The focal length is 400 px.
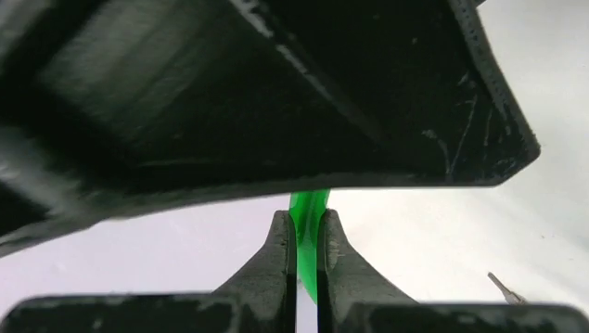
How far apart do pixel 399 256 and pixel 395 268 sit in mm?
42

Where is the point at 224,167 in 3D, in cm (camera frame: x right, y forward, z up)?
(-1.2, 6.8, 0.0)

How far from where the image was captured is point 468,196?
0.345 metres

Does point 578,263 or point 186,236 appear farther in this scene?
point 186,236

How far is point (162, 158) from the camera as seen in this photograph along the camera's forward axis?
0.217 feet

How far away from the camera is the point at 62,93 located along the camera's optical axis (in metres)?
0.058

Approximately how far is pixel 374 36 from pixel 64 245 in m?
0.619

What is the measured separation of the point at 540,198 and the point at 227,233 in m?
0.495

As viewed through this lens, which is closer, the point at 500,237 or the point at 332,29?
the point at 332,29

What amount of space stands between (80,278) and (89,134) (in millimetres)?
618

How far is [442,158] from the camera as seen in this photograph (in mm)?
76

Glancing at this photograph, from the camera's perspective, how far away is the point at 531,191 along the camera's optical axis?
0.278 meters

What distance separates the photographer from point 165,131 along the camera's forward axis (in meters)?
0.064

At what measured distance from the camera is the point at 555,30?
0.207m

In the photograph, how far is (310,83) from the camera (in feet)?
0.209

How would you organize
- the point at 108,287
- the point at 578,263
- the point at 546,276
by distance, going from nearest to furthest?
the point at 578,263
the point at 546,276
the point at 108,287

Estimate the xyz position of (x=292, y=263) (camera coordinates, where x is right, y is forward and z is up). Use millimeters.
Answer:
(0, 96, -23)

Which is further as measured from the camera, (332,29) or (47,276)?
(47,276)

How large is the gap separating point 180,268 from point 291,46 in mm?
644

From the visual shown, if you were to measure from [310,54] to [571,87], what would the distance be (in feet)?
0.713

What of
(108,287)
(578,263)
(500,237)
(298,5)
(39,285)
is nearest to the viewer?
(298,5)

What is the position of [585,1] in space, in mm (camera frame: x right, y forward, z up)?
(143, 187, 81)

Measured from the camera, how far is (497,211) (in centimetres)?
32.1
